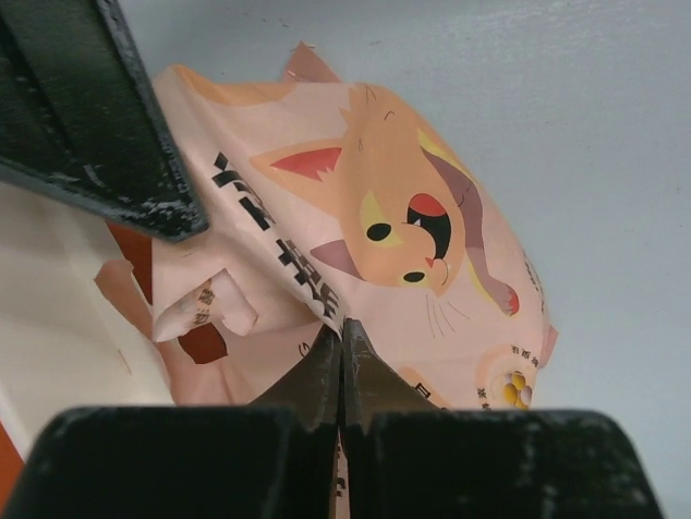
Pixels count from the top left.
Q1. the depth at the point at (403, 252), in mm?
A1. 174 millimeters

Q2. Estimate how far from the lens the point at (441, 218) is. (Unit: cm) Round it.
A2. 19 centimeters

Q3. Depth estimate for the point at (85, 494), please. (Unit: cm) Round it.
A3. 3 centimeters

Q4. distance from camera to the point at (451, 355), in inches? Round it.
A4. 7 inches

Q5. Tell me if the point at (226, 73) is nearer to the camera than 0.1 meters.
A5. no

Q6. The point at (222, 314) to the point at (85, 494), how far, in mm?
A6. 112 millimeters

